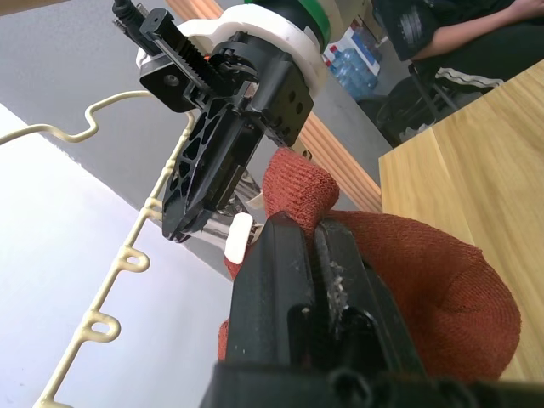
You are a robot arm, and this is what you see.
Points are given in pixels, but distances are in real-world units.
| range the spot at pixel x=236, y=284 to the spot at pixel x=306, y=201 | 3.1cm |
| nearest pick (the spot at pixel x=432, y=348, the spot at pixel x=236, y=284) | the spot at pixel x=236, y=284 |
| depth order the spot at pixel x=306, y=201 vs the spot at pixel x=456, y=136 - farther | the spot at pixel x=456, y=136 |
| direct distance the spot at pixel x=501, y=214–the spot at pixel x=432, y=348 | 30.4cm |
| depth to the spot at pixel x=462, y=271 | 10.9cm |
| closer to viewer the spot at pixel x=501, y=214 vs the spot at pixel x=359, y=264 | the spot at pixel x=359, y=264 |
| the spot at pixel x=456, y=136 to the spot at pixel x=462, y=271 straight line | 44.8cm |
